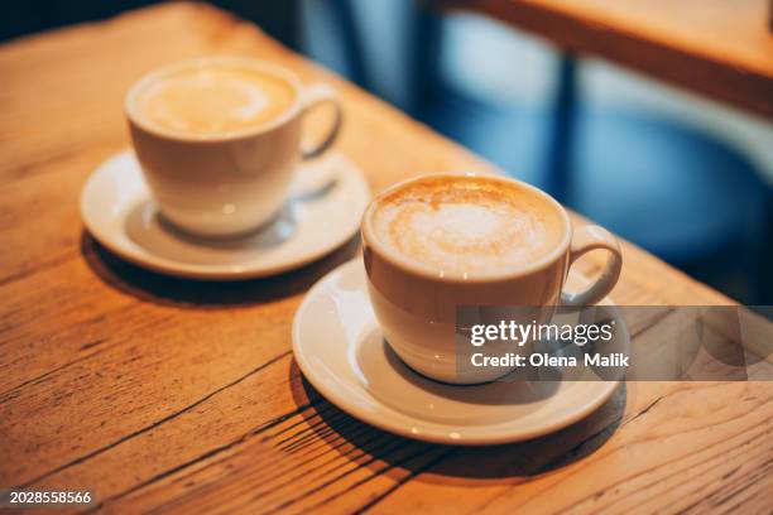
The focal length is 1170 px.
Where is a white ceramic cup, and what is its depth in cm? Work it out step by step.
Pixel: (442, 293)
Edge pixels: (374, 311), (622, 258)
Size in pixels = √((622 - 374)² + (311 - 258)²) = 254 px
Actual size ≈ 11.4 cm
Depth = focal length · actual size / size in pixels = 1170 · 11.4 / 254 = 52.5 cm
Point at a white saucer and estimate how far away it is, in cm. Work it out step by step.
Pixel: (412, 395)
Edge pixels: (293, 332), (571, 423)
Size in pixels = √((571 - 293)² + (423 - 332)²) = 293 px
Actual size ≈ 13.5 cm
Depth = focal length · actual size / size in pixels = 1170 · 13.5 / 293 = 53.9 cm
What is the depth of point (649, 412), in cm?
55.4
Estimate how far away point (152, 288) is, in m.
0.643
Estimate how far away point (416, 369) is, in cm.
55.3
